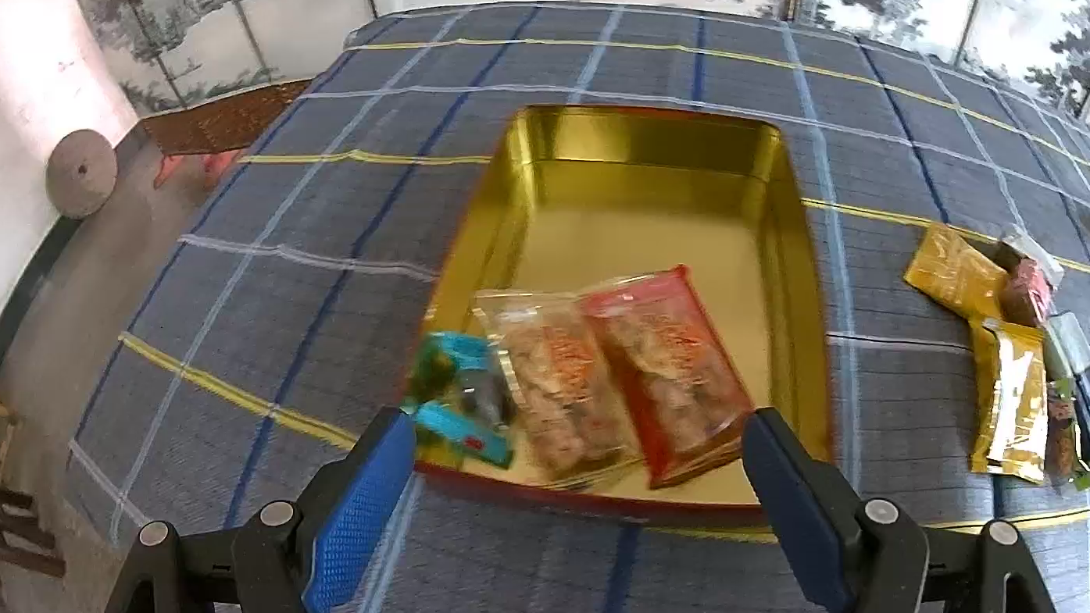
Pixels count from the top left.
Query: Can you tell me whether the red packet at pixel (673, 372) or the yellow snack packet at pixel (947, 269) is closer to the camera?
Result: the red packet
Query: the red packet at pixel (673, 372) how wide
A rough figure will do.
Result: 5 cm
